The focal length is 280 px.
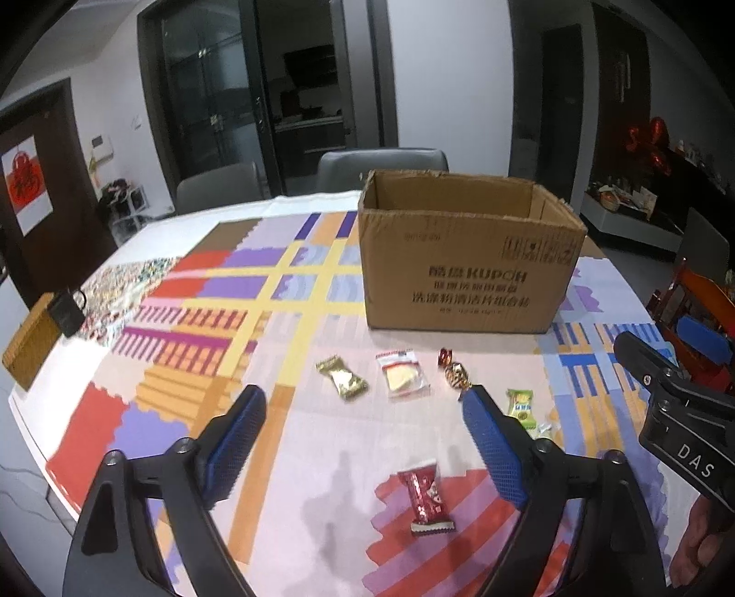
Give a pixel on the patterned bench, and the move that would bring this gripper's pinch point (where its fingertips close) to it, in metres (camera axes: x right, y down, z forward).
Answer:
[294, 294], offset (-0.102, -0.061, 0.277)

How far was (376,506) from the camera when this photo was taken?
19.4 cm

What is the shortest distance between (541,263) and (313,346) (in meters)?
0.27

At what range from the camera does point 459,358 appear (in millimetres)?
298

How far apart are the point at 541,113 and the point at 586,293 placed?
136.64 inches

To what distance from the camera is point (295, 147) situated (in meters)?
2.96

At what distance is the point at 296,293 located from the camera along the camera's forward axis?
16.01 inches

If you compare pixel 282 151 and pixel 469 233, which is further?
pixel 282 151

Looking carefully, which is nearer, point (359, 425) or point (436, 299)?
point (359, 425)

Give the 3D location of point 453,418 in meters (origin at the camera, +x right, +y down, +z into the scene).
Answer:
(0.086, 0.101, 0.248)

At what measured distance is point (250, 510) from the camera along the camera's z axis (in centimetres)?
19.1

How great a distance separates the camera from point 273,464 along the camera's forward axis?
8.88 inches

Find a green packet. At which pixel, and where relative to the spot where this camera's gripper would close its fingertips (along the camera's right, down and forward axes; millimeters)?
[521, 404], offset (152, 54, 102)

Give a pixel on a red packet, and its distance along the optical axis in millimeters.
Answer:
(426, 498), 181 millimeters

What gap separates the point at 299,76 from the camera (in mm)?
2571

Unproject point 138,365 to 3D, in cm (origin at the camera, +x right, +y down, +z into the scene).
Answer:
(-34.4, 8.1, 32.3)

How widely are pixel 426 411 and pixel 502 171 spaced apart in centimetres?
144.8

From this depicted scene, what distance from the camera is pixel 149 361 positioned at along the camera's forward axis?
12.96 inches

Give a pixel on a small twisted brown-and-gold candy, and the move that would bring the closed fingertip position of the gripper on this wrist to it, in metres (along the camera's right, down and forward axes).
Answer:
(454, 372), offset (0.090, 0.025, 0.136)

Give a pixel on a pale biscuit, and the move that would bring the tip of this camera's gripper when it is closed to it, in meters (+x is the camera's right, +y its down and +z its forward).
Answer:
(401, 379), offset (0.038, 0.032, 0.145)

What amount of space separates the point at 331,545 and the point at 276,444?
4.37 inches

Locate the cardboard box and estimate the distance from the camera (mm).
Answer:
[463,271], 261 mm

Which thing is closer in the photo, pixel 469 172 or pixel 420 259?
pixel 420 259
